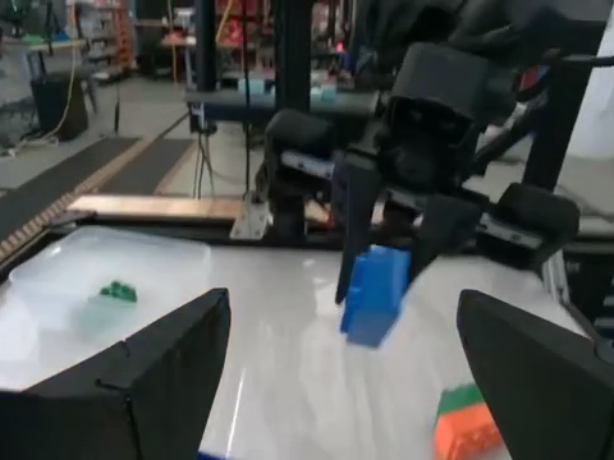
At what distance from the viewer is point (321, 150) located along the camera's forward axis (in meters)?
0.27

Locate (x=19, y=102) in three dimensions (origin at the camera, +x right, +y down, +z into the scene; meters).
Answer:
(-2.837, -1.258, 4.067)

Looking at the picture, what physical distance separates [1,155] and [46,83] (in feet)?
2.71

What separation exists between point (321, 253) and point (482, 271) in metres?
0.23

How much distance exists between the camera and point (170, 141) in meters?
4.01

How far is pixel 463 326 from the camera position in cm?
10.4

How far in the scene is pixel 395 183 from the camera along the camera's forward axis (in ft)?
0.85

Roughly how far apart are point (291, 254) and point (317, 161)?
0.35m

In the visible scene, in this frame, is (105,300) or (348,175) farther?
(105,300)

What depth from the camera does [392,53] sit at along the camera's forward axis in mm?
305

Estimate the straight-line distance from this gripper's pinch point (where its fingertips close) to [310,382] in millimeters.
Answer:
319

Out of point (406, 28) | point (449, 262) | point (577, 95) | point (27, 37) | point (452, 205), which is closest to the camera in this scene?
point (452, 205)

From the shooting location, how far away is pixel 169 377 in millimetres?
71

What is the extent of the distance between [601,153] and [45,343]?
14.913 ft

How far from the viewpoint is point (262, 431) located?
13.86 inches

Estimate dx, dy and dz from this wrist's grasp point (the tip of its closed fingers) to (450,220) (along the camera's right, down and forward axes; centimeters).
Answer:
(7.0, -2.5, 12.2)

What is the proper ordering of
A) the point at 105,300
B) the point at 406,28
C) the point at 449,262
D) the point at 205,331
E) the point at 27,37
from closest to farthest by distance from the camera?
the point at 205,331 < the point at 406,28 < the point at 105,300 < the point at 449,262 < the point at 27,37

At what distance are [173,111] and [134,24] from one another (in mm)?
1313

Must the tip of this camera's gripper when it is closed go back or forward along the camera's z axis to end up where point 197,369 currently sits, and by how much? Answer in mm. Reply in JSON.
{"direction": "back", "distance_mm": 26}

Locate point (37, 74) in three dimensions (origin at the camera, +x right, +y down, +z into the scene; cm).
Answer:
(-276.1, -159.4, 422.3)

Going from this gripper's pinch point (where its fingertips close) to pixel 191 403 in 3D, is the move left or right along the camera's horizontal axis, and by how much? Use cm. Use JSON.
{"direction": "left", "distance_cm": 3.3}

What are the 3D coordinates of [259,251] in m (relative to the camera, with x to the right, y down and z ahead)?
(-0.072, 0.032, 0.624)

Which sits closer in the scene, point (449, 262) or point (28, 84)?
point (449, 262)

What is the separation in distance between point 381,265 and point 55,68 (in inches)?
209.74

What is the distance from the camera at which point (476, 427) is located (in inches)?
12.80

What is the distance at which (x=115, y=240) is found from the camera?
1.751ft

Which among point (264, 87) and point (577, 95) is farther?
point (264, 87)
